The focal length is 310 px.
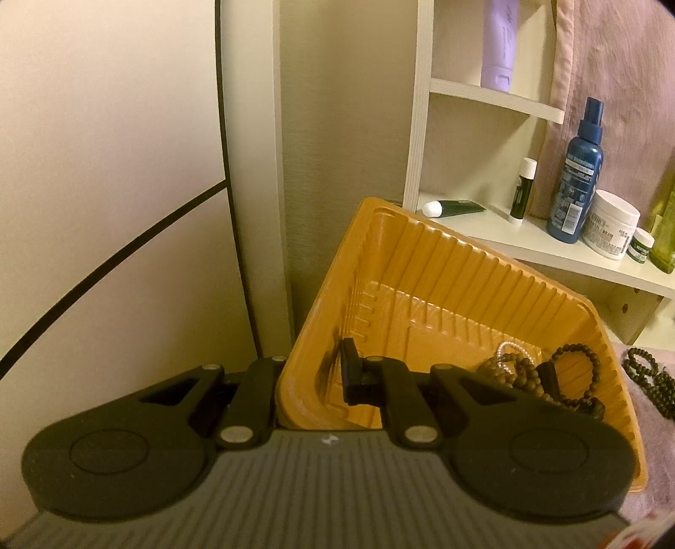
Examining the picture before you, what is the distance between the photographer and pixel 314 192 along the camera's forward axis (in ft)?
1.295

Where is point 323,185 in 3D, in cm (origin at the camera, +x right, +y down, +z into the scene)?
(-0.7, -10.5, 38.7)

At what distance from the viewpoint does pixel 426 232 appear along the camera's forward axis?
0.242m

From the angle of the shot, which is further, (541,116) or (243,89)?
(243,89)

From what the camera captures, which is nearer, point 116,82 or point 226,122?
point 116,82

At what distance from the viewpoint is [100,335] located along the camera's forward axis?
0.667 feet

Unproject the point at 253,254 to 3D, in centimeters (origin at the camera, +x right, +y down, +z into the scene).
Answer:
(-10.3, -2.0, 41.8)

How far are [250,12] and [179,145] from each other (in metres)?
0.166

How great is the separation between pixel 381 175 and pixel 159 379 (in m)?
0.339

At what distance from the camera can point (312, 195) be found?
0.398 m

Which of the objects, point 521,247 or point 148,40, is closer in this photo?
point 148,40

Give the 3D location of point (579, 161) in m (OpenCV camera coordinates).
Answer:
(0.237, -0.102, 0.215)

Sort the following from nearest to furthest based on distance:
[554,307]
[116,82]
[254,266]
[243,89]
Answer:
[116,82]
[554,307]
[243,89]
[254,266]

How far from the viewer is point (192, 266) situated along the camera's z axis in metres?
0.320

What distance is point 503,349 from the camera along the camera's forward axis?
24.9 cm

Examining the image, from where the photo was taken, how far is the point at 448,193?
33.4 cm

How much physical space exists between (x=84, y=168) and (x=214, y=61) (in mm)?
191

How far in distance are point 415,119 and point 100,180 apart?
24.9 cm

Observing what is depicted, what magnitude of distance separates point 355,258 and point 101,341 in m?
0.214

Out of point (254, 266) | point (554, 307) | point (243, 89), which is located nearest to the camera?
point (554, 307)

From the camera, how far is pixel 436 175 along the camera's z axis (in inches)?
12.85

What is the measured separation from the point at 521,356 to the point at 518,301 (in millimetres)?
52

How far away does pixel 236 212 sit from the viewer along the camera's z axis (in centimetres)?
38.6
